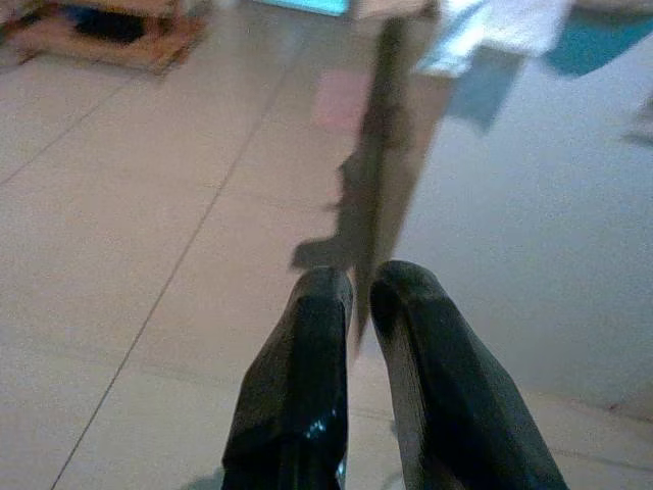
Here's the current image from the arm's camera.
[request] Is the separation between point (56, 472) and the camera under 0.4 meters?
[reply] Nope
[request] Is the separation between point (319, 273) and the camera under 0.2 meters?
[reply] Yep
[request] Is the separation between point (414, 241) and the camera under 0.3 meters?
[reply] Nope
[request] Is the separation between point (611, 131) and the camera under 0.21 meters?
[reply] Nope
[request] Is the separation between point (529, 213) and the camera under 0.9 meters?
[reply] Yep
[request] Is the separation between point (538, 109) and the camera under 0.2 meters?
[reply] Nope
